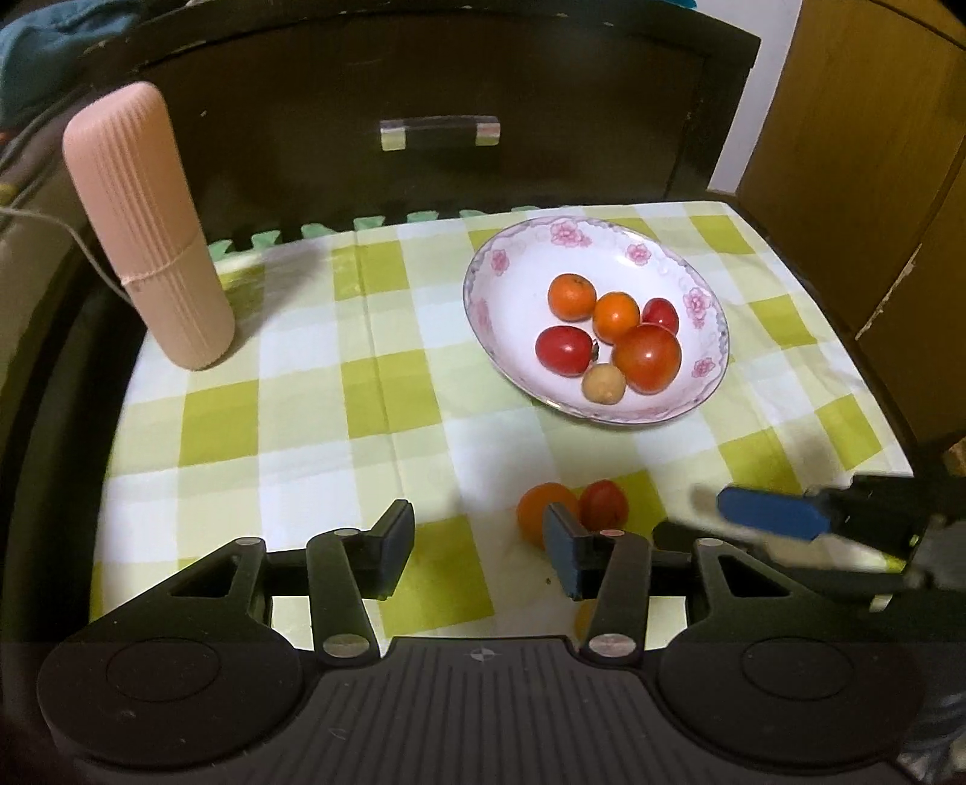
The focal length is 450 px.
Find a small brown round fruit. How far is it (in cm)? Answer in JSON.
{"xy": [602, 385], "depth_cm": 24.8}
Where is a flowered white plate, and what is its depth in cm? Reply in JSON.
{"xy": [508, 279], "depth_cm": 30.5}
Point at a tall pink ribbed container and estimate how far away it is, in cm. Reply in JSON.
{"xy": [182, 295], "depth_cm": 20.8}
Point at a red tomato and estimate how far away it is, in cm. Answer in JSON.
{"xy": [658, 311], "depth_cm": 28.0}
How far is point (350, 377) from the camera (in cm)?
26.9
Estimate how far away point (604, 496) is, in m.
0.220
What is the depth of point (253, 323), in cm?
28.5
